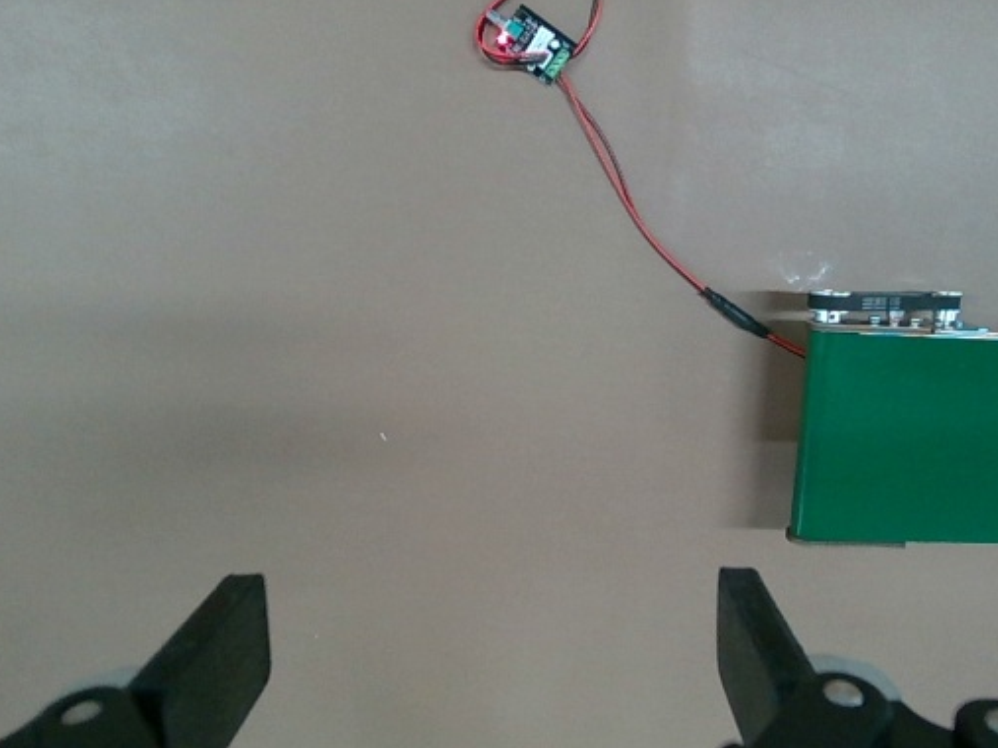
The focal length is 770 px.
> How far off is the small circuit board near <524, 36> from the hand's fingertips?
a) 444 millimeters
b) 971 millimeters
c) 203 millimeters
a
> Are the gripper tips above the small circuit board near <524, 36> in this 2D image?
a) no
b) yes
a
